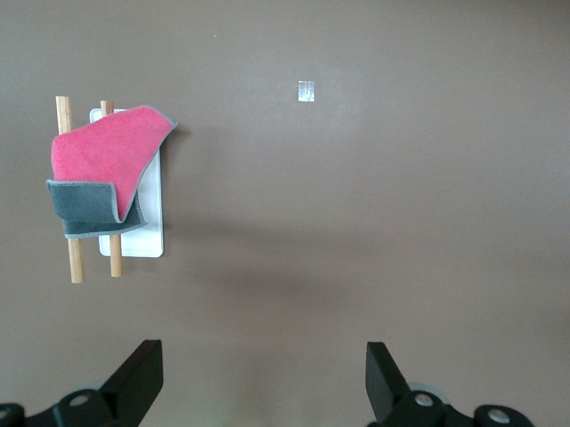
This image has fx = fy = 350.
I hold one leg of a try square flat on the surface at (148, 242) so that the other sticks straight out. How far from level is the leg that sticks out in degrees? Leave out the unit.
90
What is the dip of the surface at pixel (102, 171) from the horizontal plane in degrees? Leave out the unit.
41
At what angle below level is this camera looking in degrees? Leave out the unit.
80
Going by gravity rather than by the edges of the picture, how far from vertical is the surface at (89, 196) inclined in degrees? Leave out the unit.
71
